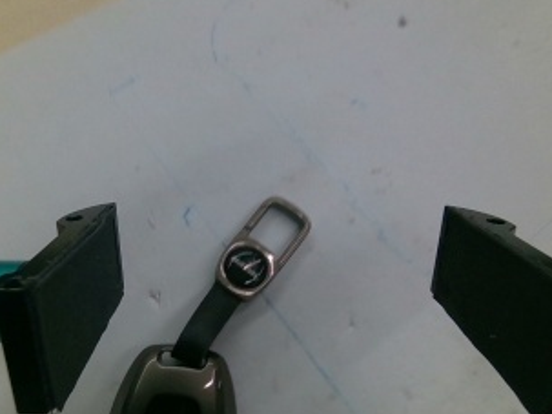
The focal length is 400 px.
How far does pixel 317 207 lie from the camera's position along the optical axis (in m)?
0.167

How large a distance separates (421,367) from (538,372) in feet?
0.269

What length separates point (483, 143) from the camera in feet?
0.622

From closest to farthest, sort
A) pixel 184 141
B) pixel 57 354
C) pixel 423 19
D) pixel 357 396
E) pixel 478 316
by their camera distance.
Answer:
pixel 57 354
pixel 478 316
pixel 357 396
pixel 184 141
pixel 423 19

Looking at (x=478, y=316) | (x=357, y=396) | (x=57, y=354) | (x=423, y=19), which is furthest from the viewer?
(x=423, y=19)

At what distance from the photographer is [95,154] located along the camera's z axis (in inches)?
6.32

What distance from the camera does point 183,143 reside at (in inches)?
6.61

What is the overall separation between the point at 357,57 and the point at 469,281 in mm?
138

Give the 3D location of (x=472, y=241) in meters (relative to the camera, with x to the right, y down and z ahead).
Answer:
(0.044, 0.008, 0.092)

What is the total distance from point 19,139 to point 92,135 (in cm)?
3.1

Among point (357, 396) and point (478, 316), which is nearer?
point (478, 316)

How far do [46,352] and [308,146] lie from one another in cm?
13.4

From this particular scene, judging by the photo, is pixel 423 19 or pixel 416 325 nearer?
pixel 416 325

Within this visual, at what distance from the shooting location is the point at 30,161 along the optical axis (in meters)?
0.155

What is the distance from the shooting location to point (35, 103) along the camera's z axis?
16.5cm

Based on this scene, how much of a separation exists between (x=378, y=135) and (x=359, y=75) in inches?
1.31

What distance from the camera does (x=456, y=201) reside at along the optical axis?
0.580 ft

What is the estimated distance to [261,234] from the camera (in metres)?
0.158

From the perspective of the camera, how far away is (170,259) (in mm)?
150

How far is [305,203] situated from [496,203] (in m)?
0.084

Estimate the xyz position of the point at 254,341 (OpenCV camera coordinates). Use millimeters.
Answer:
(-8, 49, 144)

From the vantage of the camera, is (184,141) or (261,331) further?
(184,141)

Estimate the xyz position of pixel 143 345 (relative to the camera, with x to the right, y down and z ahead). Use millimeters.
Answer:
(-48, 50, 138)
